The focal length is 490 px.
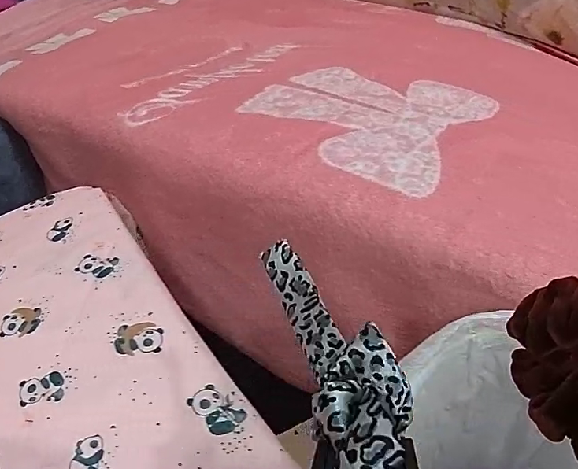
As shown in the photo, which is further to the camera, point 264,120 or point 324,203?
point 264,120

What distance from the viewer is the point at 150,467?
0.237 m

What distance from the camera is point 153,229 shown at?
1.658 feet

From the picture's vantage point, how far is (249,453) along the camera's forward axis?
24.6cm

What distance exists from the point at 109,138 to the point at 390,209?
0.983 feet

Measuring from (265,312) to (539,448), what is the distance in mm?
284

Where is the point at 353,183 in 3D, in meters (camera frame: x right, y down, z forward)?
(0.049, -0.040, 0.378)

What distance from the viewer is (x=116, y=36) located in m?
0.688

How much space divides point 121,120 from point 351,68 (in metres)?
0.283

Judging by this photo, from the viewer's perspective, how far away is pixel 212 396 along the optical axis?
0.902 ft

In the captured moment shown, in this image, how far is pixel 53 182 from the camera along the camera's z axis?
2.022 feet

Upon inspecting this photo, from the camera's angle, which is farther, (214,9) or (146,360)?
(214,9)

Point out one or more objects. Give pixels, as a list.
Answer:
- leopard-print hair tie (362, 439)
- white-lined bin (555, 447)

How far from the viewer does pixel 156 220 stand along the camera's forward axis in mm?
492

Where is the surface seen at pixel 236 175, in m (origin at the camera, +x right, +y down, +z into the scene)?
(-0.044, -0.050, 0.407)

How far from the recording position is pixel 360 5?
87.9cm

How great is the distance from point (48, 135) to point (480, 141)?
498 mm
